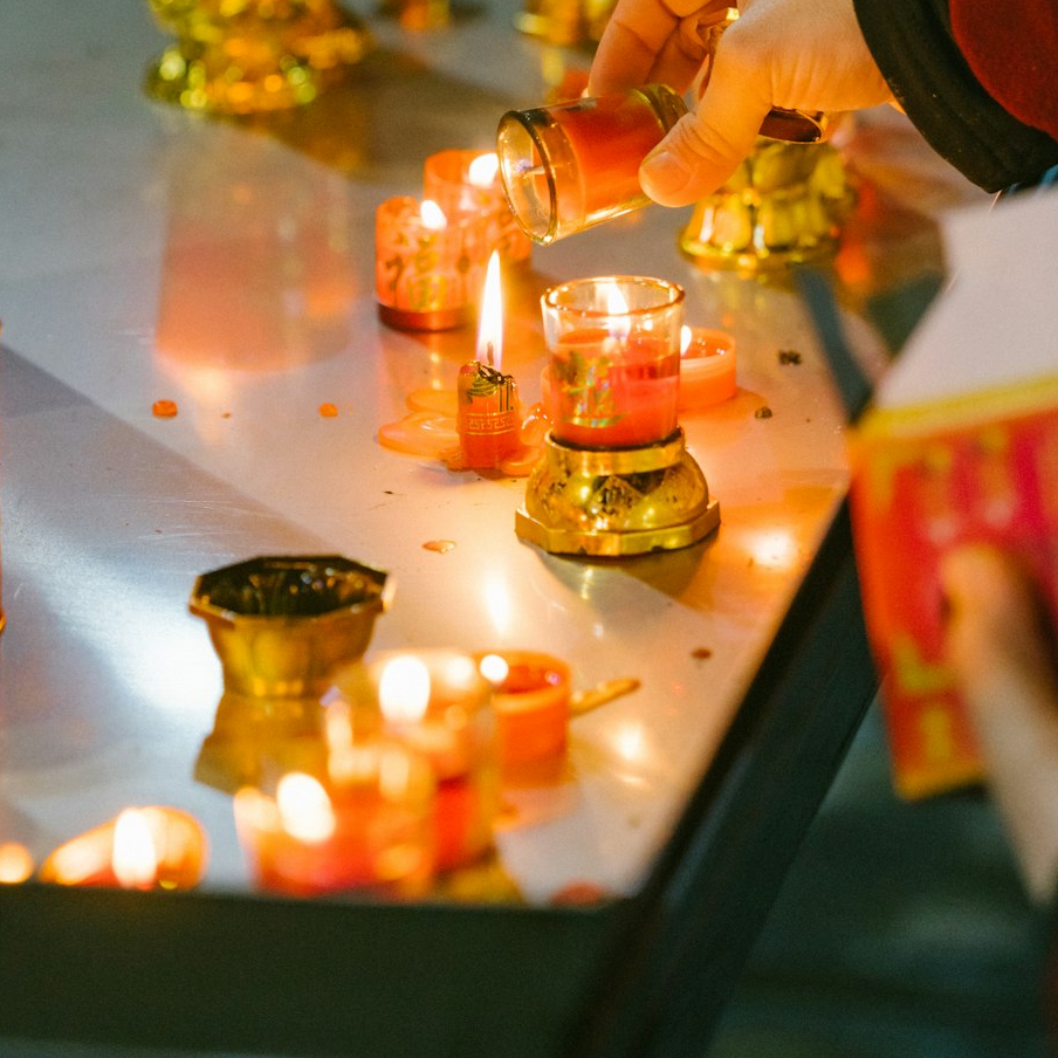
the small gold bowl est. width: 5.5 centimetres
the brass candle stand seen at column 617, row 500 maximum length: 6.6 centimetres
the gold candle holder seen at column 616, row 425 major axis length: 9.2 centimetres
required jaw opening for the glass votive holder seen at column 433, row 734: 4.7 centimetres
